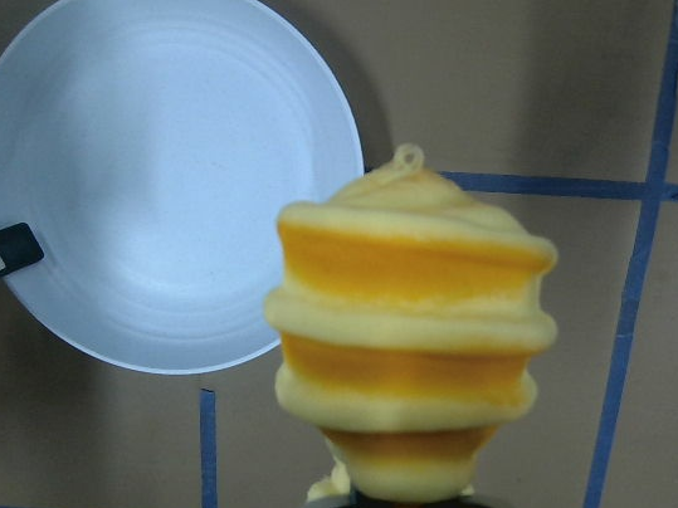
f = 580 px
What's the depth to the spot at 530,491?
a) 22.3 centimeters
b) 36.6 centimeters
b
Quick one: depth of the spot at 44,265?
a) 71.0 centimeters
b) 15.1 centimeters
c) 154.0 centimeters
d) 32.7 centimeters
d
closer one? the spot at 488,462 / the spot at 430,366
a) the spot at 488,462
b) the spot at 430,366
b
